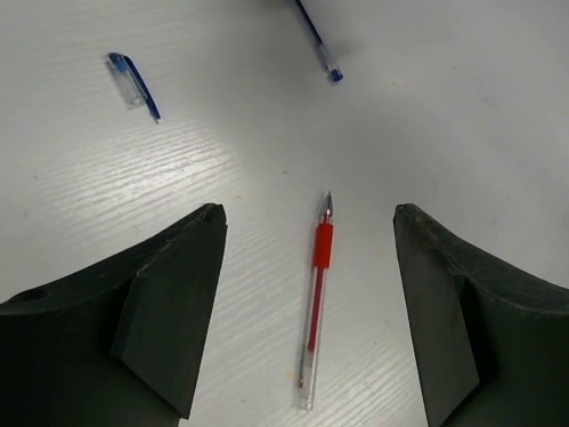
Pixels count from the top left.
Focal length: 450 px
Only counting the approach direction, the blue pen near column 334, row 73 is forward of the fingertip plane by 0.198 metres.
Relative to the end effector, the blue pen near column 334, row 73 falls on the right.
